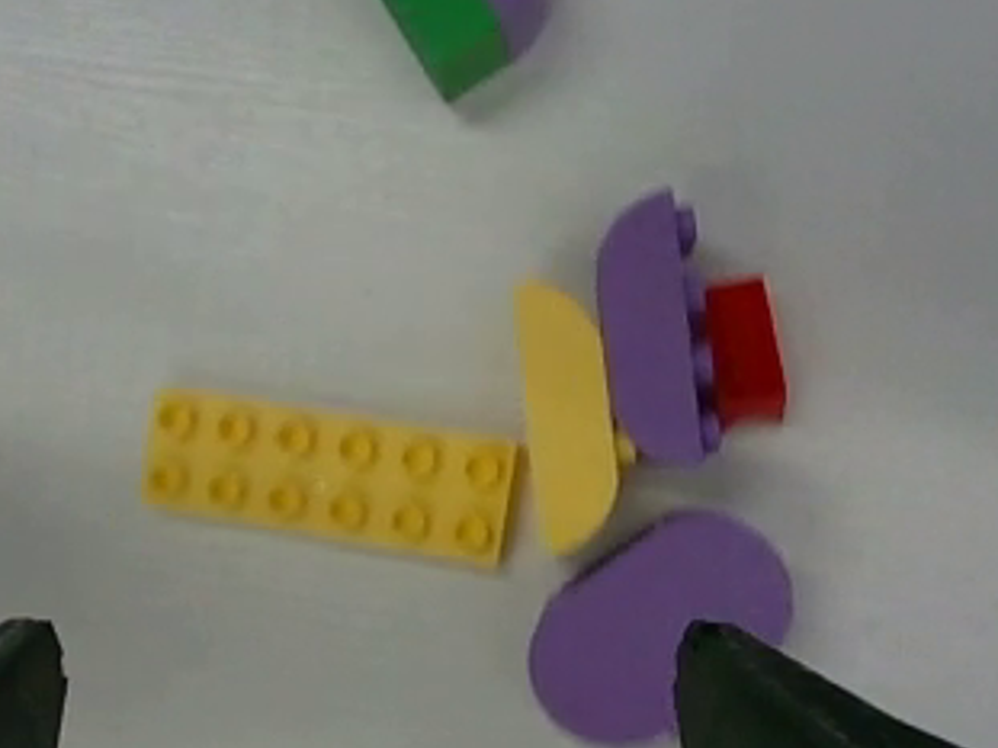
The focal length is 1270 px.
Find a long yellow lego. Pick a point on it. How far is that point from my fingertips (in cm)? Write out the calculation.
Where the fingertips would meet: at (361, 650), depth ≈ 14.9 cm
Long yellow lego: at (332, 476), depth ≈ 31.9 cm
Ahead = object depth - fingertip depth = 31.9 - 14.9 = 17.0 cm
Right of the fingertips ≈ -0.7 cm
Down from the fingertips ≈ -2.0 cm
Total distance = √(ahead² + right² + down²) = √(17.0² + (-0.7)² + (-2.0)²) = 17.1 cm
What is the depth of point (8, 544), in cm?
34.7
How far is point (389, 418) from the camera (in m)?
0.325
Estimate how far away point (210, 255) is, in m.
0.334
